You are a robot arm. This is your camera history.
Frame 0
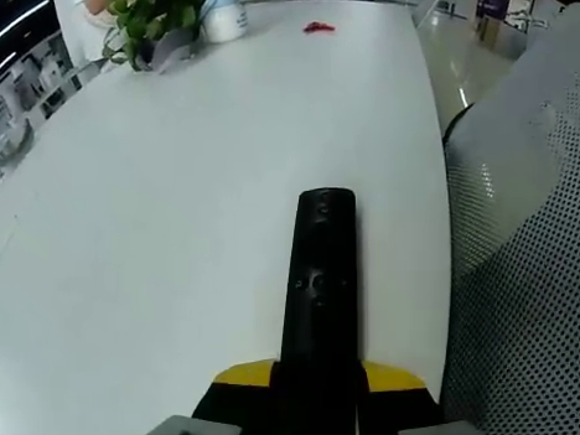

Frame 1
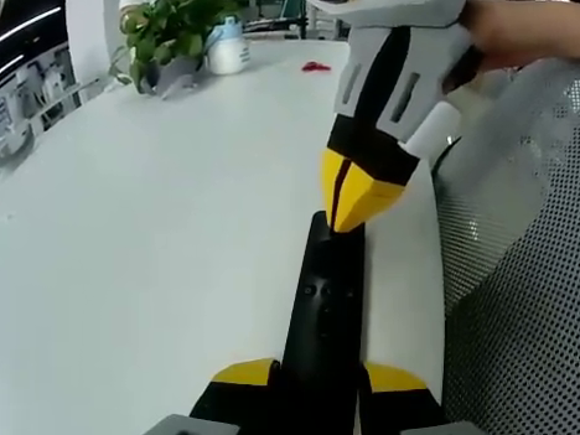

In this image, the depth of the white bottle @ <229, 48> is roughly 52.9 cm.
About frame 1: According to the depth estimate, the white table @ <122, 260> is 17.8 cm from the camera.
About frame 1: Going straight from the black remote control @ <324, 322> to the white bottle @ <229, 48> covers 64.0 cm.
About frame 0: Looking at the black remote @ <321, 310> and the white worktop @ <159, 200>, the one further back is the white worktop.
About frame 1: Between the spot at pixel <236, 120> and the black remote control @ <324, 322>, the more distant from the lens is the spot at pixel <236, 120>.
